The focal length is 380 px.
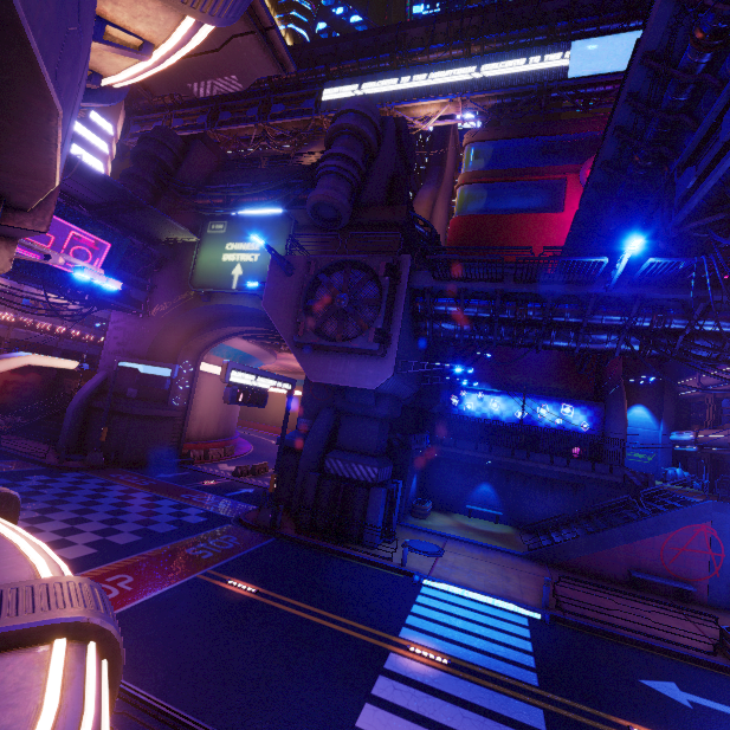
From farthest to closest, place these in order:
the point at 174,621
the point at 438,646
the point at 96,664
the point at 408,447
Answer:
the point at 408,447
the point at 438,646
the point at 174,621
the point at 96,664

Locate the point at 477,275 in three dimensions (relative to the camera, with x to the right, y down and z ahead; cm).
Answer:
(483, -385, 1627)

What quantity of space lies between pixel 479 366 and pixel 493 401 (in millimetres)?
3638

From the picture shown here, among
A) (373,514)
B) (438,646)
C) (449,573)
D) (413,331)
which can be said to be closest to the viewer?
(438,646)

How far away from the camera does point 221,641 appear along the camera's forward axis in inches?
376

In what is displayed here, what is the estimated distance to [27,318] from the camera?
40.1 meters

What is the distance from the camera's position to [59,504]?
17283mm

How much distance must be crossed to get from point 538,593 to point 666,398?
28849mm

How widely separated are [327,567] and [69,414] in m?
23.2

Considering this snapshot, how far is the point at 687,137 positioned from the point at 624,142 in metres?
2.59

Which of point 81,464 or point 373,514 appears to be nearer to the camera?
point 373,514

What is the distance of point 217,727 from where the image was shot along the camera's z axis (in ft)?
23.3

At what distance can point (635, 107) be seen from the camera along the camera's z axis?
1330cm

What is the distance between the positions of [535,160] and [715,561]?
35506mm

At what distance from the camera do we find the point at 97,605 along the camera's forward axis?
210cm

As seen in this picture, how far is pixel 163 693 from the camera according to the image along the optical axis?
767 cm

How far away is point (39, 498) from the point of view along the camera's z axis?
17634 mm

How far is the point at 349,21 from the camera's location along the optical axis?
78.4 metres

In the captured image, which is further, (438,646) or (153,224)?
(153,224)

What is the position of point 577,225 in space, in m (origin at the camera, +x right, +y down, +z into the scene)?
(12.05, -7.89, 21.43)

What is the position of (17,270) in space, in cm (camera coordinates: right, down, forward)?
(-1894, -515, 2078)

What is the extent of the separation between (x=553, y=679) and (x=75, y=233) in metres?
29.8
